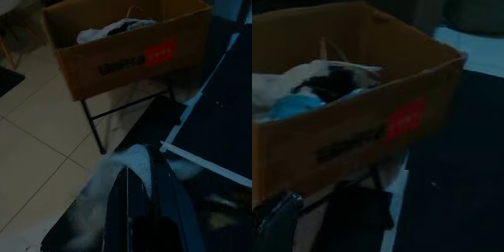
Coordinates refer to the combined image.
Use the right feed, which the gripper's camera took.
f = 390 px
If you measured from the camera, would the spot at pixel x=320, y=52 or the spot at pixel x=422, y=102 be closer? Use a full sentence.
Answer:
The nearer to the camera, of the spot at pixel x=320, y=52 and the spot at pixel x=422, y=102, is the spot at pixel x=422, y=102.
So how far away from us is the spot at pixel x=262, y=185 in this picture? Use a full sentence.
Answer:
Looking through the camera, the spot at pixel x=262, y=185 is about 54.1 centimetres away.
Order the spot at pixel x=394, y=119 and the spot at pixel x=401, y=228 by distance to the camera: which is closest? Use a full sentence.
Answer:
In this photo, of the spot at pixel x=394, y=119 and the spot at pixel x=401, y=228, the one closer to the camera is the spot at pixel x=394, y=119.
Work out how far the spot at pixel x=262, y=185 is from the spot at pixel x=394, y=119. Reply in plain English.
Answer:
Straight-line distance, the spot at pixel x=262, y=185 to the spot at pixel x=394, y=119: 25.5 centimetres.
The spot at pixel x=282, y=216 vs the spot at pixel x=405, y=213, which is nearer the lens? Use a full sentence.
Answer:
Between the spot at pixel x=282, y=216 and the spot at pixel x=405, y=213, the one that comes first in depth is the spot at pixel x=282, y=216.
